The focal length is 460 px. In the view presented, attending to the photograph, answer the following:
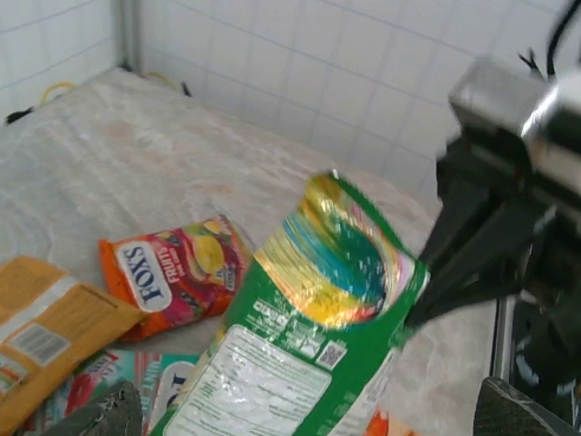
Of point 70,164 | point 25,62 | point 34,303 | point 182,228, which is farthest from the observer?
point 25,62

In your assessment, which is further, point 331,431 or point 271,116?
point 271,116

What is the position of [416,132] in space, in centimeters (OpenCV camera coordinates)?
(20.5, -13.8, 75.9)

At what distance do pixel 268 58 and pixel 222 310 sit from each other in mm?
465

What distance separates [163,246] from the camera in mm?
518

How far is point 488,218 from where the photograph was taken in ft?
0.809

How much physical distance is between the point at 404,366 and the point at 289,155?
380 mm

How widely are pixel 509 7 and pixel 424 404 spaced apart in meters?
0.514

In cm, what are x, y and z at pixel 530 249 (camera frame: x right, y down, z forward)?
(12.2, 1.6, 23.0)

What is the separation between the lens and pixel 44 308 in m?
0.427

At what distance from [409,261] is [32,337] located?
0.342m

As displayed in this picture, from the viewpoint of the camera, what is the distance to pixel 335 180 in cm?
21.2

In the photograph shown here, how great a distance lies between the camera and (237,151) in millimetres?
723

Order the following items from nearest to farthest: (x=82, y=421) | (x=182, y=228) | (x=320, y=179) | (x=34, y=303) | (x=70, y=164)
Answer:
(x=82, y=421) → (x=320, y=179) → (x=34, y=303) → (x=182, y=228) → (x=70, y=164)

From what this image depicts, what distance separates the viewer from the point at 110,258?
1.671 feet

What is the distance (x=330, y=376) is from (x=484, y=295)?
10.1 cm

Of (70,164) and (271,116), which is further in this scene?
(271,116)

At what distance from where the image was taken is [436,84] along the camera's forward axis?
2.306ft

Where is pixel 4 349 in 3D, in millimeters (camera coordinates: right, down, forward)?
(-241, 110, 386)

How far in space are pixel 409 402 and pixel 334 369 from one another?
30.1cm

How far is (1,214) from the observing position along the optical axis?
545 millimetres

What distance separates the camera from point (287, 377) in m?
0.208

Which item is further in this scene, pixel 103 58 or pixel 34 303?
pixel 103 58
